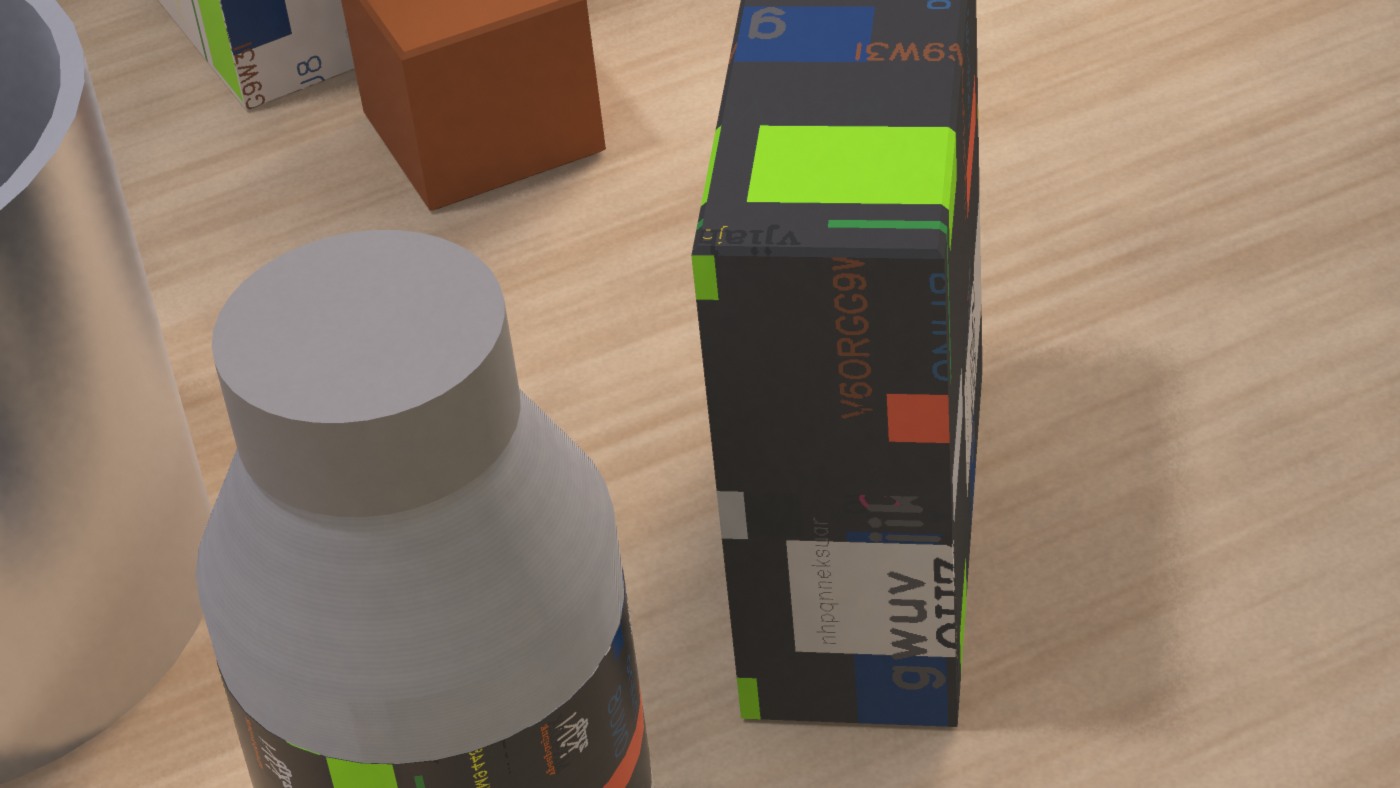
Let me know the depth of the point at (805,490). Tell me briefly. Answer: 0.342 m, roughly.
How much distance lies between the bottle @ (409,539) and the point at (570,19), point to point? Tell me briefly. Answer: About 0.185 m, straight-line.
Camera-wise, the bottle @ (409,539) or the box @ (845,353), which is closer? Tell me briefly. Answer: the bottle
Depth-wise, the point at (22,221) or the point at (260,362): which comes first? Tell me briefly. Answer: It's the point at (260,362).
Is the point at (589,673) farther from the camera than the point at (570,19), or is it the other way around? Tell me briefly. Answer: The farther one is the point at (570,19).
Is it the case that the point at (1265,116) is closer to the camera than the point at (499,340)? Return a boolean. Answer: false
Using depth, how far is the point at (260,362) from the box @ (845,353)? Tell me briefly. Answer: That's roughly 0.078 m.
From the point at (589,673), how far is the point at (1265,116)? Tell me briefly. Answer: Roughly 0.210 m.
